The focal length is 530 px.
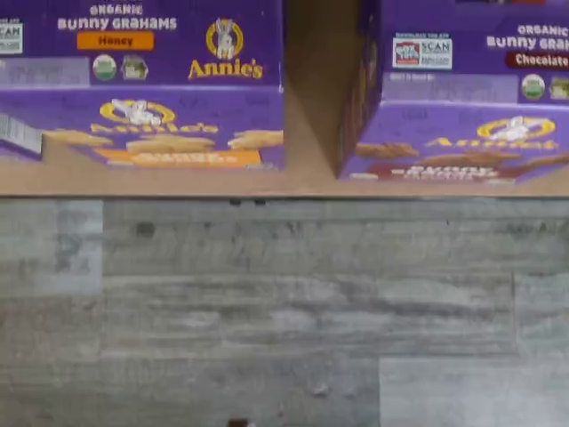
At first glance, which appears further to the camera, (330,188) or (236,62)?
(330,188)

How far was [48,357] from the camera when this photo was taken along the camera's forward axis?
0.479m

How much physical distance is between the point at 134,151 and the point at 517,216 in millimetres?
347

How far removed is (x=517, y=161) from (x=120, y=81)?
232mm

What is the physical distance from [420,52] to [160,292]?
1.111 feet

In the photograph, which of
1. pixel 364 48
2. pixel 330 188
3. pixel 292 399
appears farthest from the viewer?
pixel 292 399

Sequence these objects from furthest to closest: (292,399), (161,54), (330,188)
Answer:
(292,399), (330,188), (161,54)

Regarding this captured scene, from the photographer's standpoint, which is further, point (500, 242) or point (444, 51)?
point (500, 242)

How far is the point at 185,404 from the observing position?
1.568 feet

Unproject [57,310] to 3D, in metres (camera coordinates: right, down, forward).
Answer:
(-0.210, 0.078, 0.482)

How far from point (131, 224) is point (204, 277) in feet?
0.268

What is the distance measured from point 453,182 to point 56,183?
308 millimetres

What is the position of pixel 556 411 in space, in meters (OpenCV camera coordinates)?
(0.236, 0.168, 0.483)

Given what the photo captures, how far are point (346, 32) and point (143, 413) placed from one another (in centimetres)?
36.8

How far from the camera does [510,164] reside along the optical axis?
13.20 inches

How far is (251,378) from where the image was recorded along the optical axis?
48.0 cm

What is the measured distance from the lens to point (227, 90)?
0.228m

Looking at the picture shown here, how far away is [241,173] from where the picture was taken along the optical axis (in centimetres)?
42.6

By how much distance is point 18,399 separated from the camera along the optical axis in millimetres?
476

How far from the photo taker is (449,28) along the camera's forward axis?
0.227 m

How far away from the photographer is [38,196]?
432mm

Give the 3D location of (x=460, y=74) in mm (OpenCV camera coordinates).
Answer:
(70, -62, 226)

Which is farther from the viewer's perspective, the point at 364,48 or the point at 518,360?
the point at 518,360
